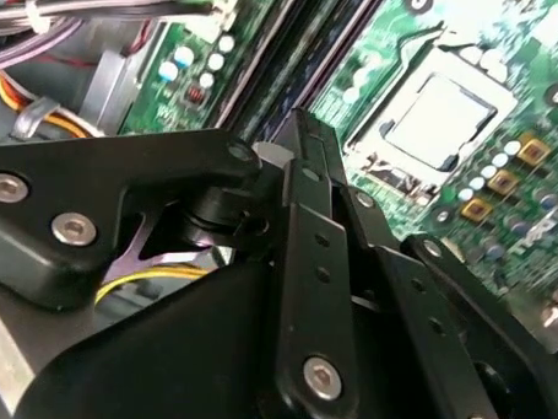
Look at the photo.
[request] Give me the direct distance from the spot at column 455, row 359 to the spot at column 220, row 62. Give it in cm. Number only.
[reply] 14.9
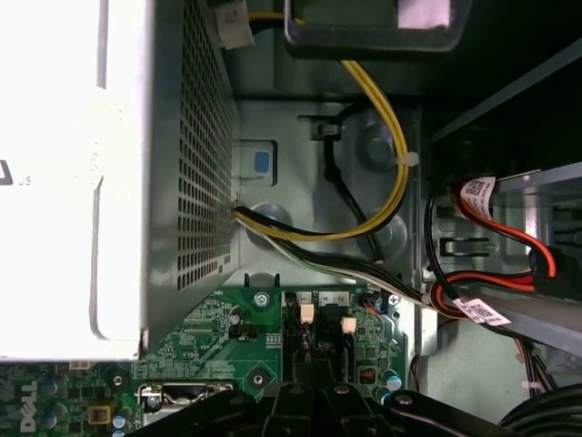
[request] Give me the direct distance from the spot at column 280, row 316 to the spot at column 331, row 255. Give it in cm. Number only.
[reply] 4.5
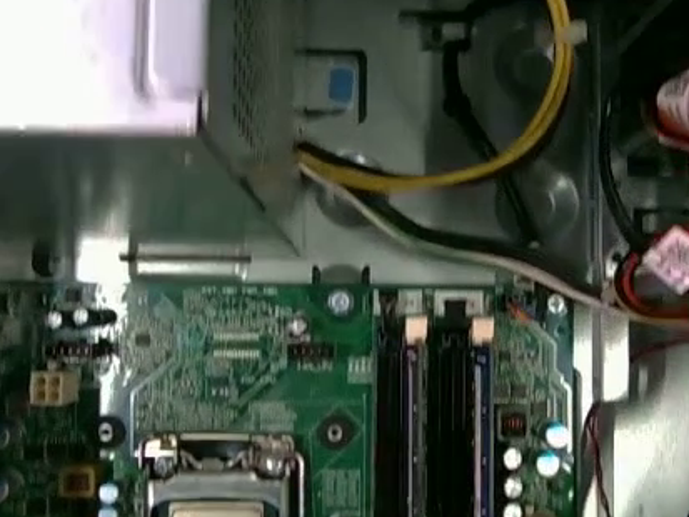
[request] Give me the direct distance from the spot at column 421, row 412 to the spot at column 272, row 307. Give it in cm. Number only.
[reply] 6.0
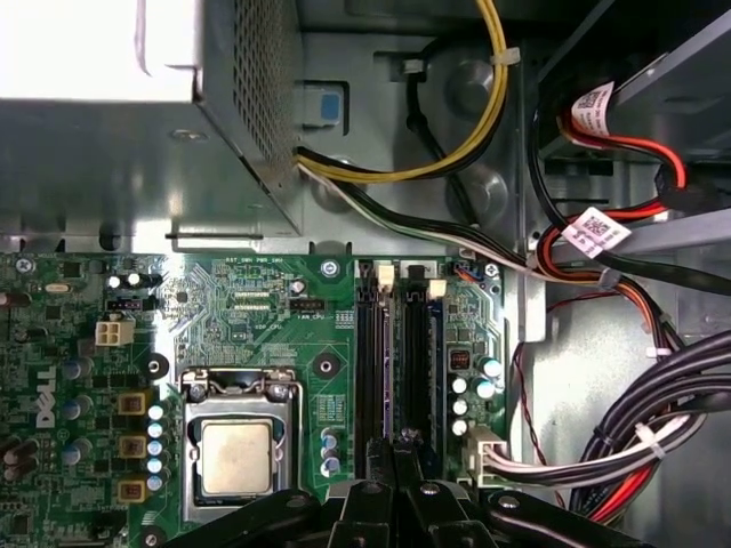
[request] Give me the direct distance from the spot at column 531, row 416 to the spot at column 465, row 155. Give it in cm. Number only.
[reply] 13.3
